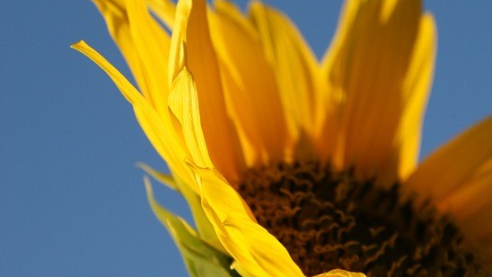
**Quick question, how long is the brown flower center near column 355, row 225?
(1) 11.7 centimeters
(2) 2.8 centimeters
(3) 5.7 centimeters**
3

